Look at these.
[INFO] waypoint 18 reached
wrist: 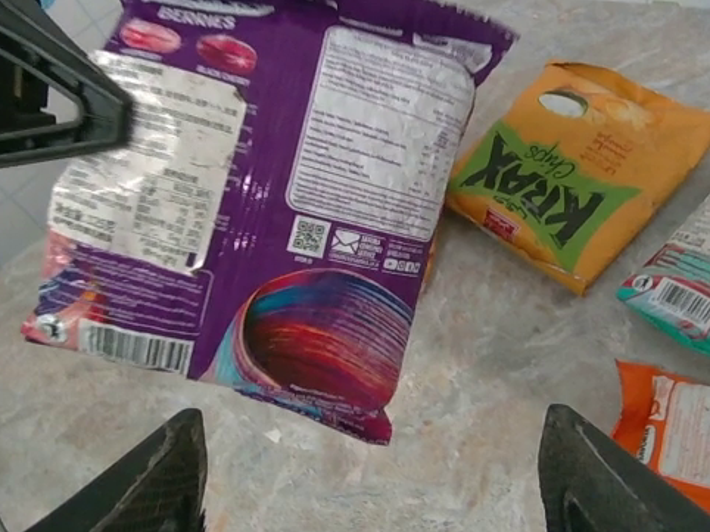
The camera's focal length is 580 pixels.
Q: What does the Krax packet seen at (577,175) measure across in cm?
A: roughly 14.1 cm
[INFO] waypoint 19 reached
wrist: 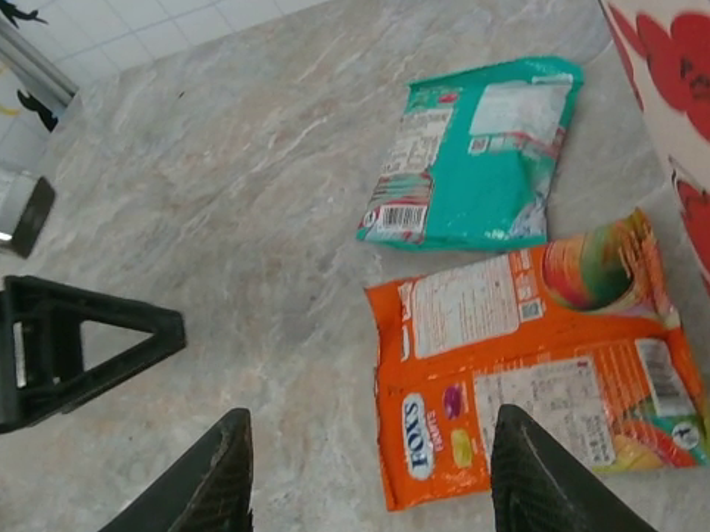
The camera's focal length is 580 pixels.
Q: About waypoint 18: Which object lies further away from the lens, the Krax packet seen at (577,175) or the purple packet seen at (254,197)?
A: the Krax packet
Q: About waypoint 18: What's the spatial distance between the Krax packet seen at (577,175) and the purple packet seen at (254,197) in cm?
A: roughly 30.9 cm
